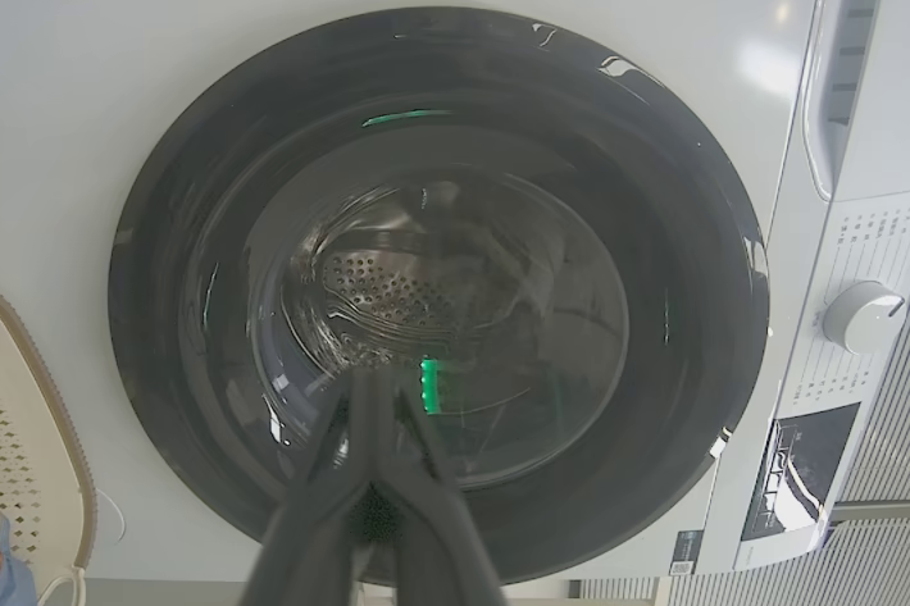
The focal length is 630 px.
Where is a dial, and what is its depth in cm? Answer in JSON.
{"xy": [863, 315], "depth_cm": 46.8}
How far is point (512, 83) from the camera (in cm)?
38.8
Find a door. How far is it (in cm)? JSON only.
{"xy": [185, 209], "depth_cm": 43.4}
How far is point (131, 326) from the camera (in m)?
0.477
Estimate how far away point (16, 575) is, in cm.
50.9
